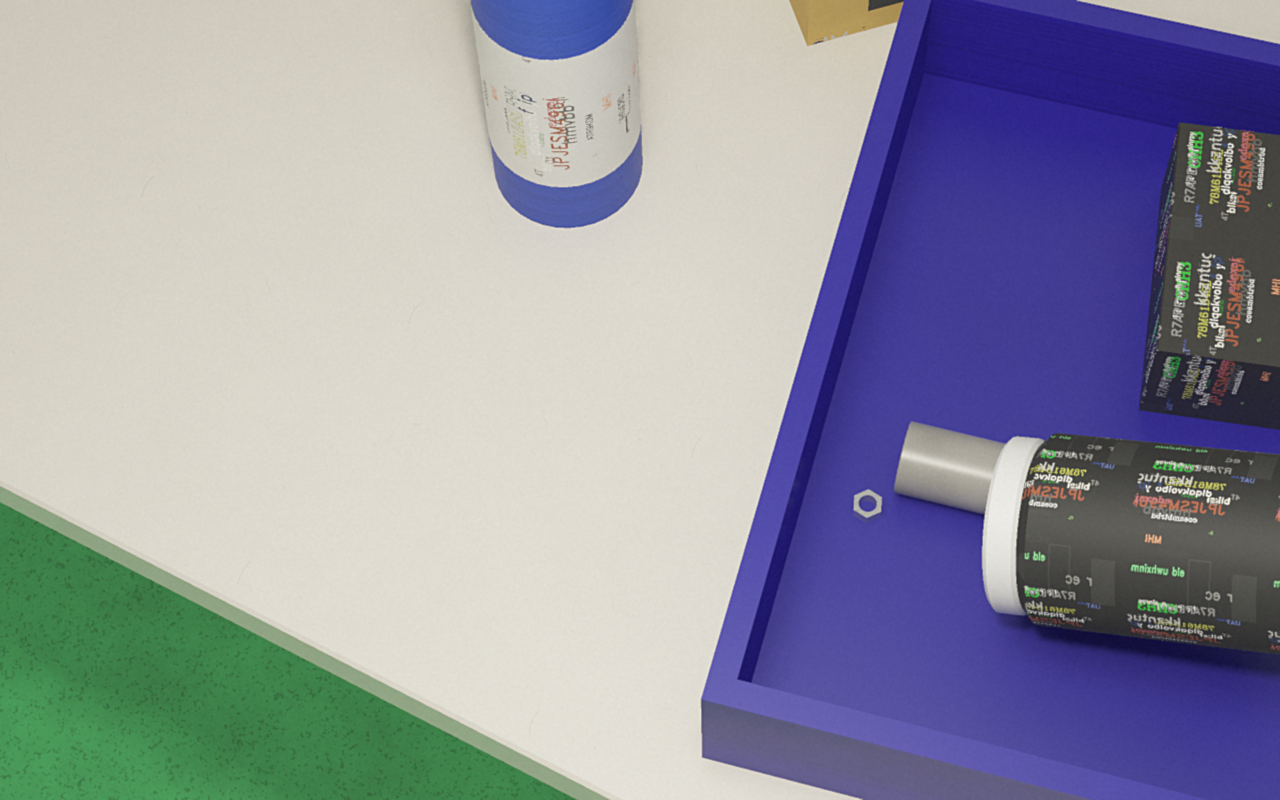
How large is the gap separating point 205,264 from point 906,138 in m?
0.360

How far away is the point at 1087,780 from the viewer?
1176 mm

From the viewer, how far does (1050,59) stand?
1.385m

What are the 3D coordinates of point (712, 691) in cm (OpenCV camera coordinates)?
(3.1, 12.6, 119.9)

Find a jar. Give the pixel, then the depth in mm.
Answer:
(1137, 539), 1183 mm

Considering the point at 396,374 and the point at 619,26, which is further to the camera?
the point at 396,374

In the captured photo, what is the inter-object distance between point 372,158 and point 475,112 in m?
0.059

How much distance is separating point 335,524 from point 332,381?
77mm

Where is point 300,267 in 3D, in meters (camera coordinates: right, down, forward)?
(-0.170, -0.066, 1.387)

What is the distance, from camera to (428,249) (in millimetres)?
1390

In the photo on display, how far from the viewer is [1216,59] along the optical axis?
134.7 centimetres

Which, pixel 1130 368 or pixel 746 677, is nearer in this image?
pixel 746 677

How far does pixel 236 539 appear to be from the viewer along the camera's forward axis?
1320mm

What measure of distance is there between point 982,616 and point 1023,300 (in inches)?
6.70

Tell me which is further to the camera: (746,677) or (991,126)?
(991,126)

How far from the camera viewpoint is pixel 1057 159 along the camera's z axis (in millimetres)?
1401

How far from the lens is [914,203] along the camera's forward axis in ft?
4.564

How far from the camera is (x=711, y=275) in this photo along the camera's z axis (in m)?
1.379
